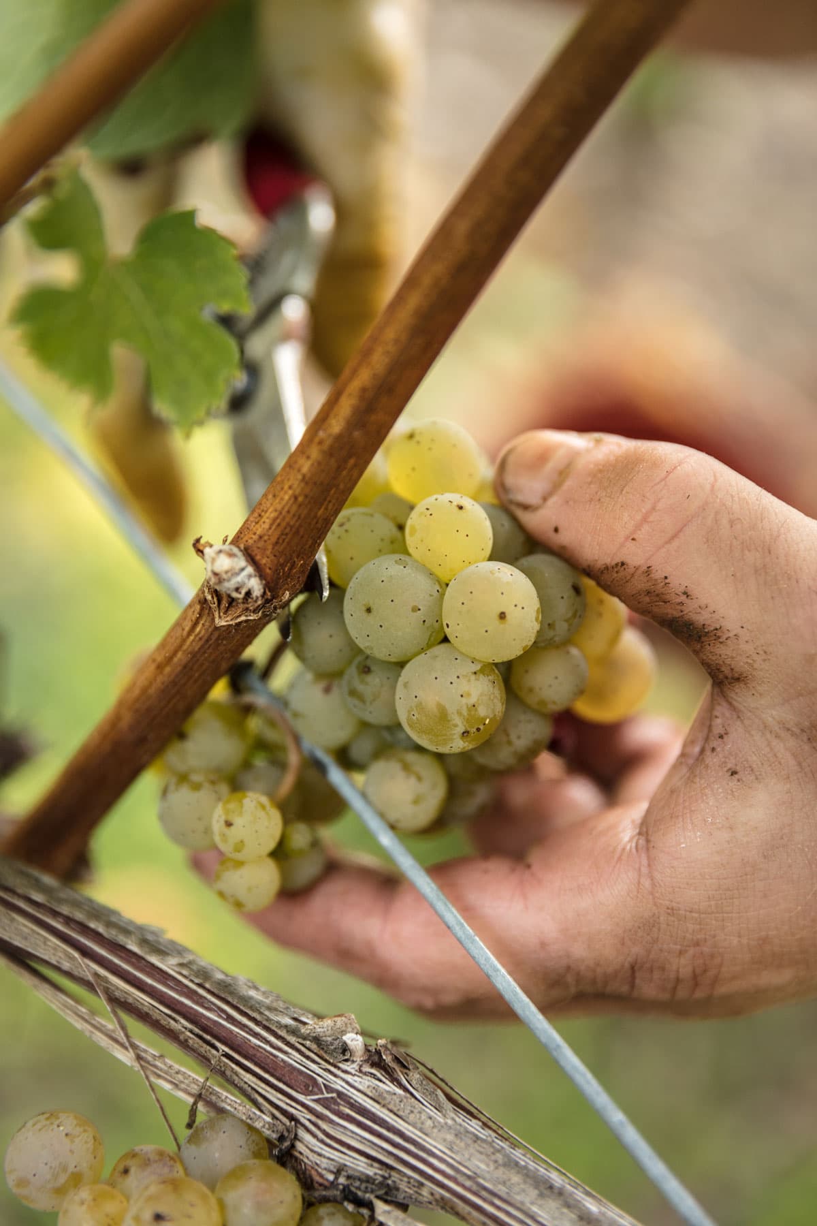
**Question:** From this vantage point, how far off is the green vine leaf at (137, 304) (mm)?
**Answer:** 212 mm.

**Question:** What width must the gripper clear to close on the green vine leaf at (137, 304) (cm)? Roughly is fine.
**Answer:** 4 cm.

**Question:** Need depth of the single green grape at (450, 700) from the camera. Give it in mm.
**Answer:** 176 mm.

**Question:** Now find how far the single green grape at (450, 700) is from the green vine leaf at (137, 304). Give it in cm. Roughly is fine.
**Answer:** 9 cm.

